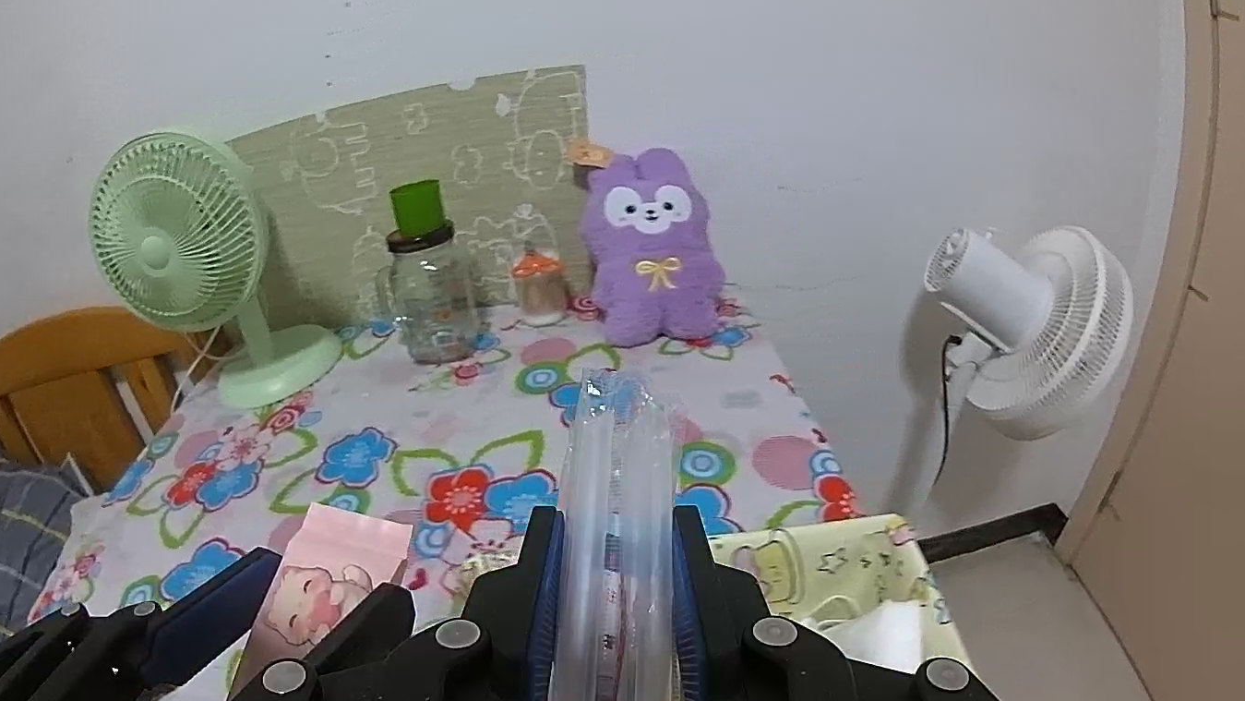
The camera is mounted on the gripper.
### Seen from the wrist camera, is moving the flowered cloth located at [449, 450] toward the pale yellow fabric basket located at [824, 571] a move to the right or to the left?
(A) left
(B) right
B

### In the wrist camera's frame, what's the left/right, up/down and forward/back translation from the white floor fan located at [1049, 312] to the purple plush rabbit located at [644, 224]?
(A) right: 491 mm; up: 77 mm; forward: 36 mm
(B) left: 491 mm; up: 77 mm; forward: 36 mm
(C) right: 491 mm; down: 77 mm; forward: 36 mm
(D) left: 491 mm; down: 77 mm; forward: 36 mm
B

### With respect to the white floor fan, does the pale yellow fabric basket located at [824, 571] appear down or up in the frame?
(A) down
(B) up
A

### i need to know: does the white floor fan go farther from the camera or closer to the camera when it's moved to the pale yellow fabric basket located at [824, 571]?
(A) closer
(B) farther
A

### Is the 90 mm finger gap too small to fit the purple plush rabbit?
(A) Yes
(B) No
A

